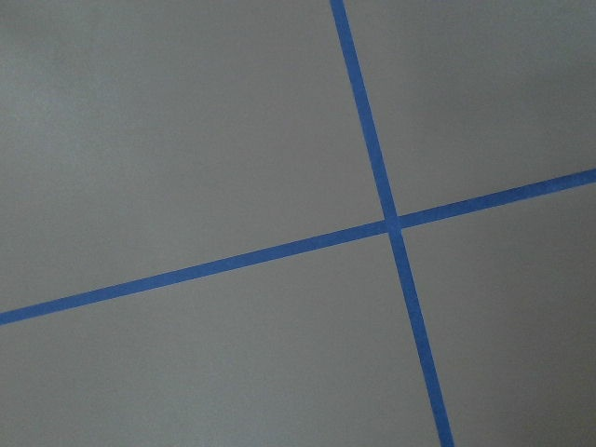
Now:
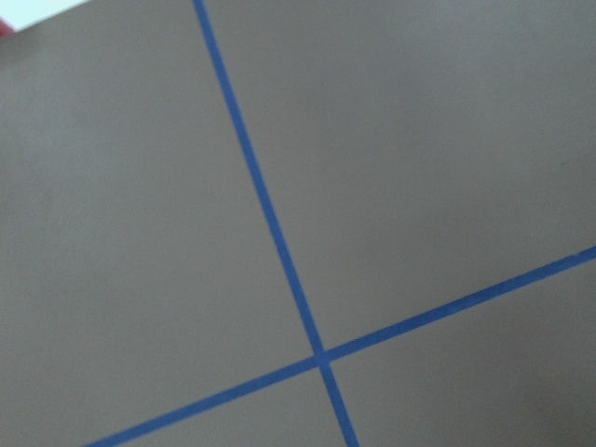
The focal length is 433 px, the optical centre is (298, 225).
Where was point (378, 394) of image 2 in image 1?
[451, 269]
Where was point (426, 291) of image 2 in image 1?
[525, 162]
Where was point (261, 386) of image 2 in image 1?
[321, 245]
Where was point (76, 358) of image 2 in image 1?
[124, 194]
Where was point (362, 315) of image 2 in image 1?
[447, 182]
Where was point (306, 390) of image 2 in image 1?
[371, 256]
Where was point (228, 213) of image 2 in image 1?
[306, 49]
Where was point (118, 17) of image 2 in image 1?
out of view
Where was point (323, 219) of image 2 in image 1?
[417, 66]
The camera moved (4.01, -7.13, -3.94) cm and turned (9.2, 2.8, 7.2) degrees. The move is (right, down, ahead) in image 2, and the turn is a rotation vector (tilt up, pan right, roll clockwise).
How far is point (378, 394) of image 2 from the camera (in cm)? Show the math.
In image 1: (451, 269)
Lens distortion: small
Corrected for the turn = (451, 269) rotated by (-9.2, -2.8, -7.2) degrees = (440, 321)
Disparity in y = 321 - 394 = -73 px
Pixels from centre = 321 - 225 = 96 px
Depth = (focal length · move down - pixels from centre · move ahead) / disparity = (433 · (-7.13) - 96 · (-3.94)) / (-73) = (-3087.29 - (-378.24)) / (-73) = -2709.05 / (-73) = 37.1 cm
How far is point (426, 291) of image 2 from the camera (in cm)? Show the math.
In image 1: (525, 162)
Lens distortion: small
Corrected for the turn = (525, 162) rotated by (-9.2, -2.8, -7.2) degrees = (491, 207)
Disparity in y = 207 - 291 = -84 px
Pixels from centre = 207 - 225 = -18 px
Depth = (focal length · move down - pixels from centre · move ahead) / disparity = (433 · (-7.13) - (-18) · (-3.94)) / (-84) = (-3087.29 - 70.92) / (-84) = -3158.21 / (-84) = 37.6 cm
